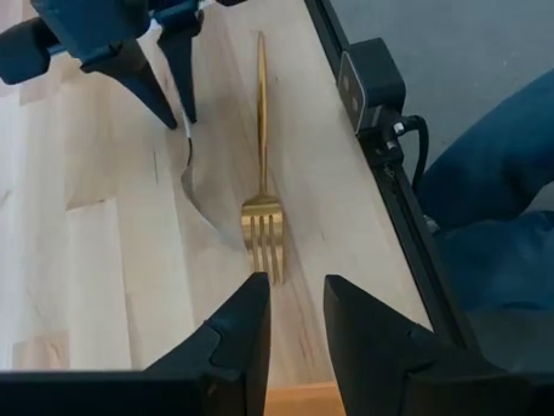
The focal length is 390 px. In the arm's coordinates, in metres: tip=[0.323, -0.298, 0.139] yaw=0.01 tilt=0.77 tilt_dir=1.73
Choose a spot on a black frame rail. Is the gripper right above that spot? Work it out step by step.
Black frame rail: pixel (392, 182)
Where the gripper would land: (311, 346)
Gap right in the image ~ 0.058 m
Gap up in the image ~ 0.103 m
Image right, in the arm's axes = (cos(yaw), sin(yaw)) = (cos(0.01), sin(0.01)) = (1.000, 0.010)
Image up, in the arm's axes = (-sin(yaw), cos(yaw)) = (-0.010, 1.000)
Move = gap right * image right + gap up * image up = 0.058 * (1.000, 0.010) + 0.103 * (-0.010, 1.000) = (0.057, 0.104) m
Target = tip + move = (0.323, -0.298) + (0.057, 0.104) = (0.380, -0.194) m
Length of the move = sqrt(0.057**2 + 0.104**2) = 0.119 m
Lined up (within 0.02 m)? 0.119 >= 0.02, so no
